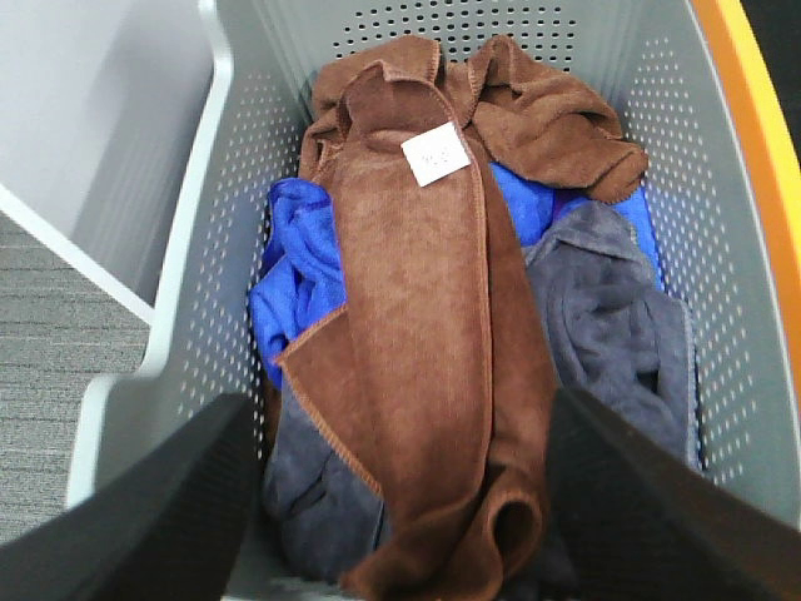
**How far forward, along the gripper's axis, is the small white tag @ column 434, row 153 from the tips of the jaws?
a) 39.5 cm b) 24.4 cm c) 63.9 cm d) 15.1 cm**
b)

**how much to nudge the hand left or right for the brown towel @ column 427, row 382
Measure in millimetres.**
Right 17 mm.

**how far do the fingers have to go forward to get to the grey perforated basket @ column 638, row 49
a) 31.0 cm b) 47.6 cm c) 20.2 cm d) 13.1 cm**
a)

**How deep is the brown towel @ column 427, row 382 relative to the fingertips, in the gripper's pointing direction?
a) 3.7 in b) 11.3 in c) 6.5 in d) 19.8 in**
c)

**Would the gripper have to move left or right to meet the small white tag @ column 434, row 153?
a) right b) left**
a)

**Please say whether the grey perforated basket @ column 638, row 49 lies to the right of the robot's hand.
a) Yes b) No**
a)

